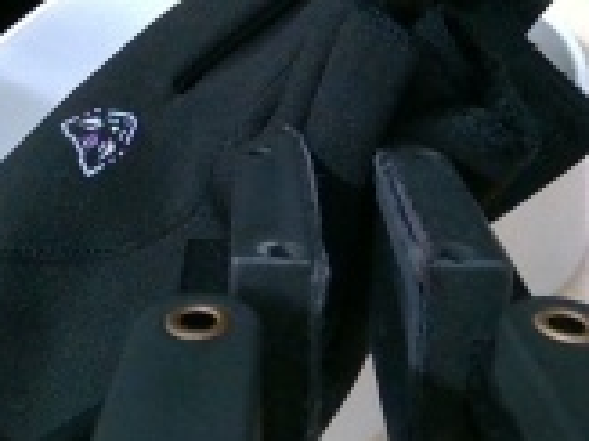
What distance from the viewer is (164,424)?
2.36 inches

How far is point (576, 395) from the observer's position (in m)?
0.063

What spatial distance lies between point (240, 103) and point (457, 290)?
6.9 centimetres

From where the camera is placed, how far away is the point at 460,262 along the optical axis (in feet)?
0.248

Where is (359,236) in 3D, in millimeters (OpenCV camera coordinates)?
(8, 2, 99)

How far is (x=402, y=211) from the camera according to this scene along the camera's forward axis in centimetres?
8.7

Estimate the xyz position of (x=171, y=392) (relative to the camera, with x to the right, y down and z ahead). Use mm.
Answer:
(-10, 13, 63)

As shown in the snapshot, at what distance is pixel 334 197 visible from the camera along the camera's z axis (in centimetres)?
10.2

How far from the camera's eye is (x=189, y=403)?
0.062 metres

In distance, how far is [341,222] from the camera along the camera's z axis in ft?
0.328

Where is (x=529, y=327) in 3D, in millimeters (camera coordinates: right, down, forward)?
(21, 9, 72)

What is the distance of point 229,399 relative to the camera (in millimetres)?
63

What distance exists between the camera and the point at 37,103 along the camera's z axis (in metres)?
0.333
